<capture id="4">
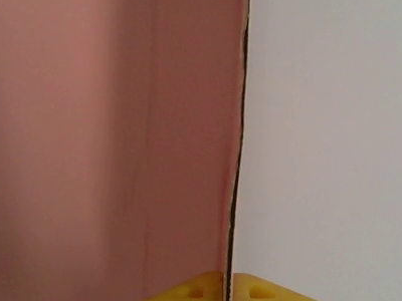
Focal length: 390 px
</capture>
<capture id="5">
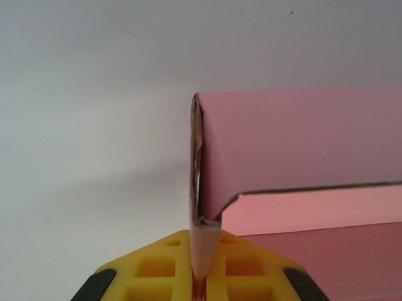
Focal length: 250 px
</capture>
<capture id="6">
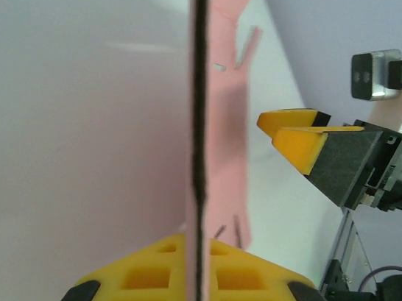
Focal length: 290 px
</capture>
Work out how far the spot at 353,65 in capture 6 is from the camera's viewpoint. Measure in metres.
0.274 meters
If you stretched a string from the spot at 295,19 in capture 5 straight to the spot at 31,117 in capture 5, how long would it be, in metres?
0.169 meters
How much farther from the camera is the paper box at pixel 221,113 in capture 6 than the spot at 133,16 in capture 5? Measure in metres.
0.140 meters
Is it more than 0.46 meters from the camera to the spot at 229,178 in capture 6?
no
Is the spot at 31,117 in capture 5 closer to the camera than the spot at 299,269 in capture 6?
yes
